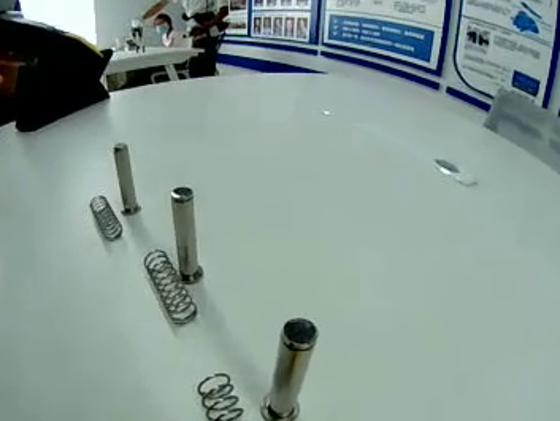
**Question:** What's the 3D distance the surface at <111, 27> to the surface at <457, 134> in cm?
**Answer:** 448.6 cm

**Question:** Estimate the distance between the camera and the surface at <471, 132>. I need it in cm.
**Answer:** 72.4 cm

**Question:** Please estimate how far the surface at <157, 278> lies from the surface at <273, 65>. I need it in cm.
**Answer:** 359.2 cm

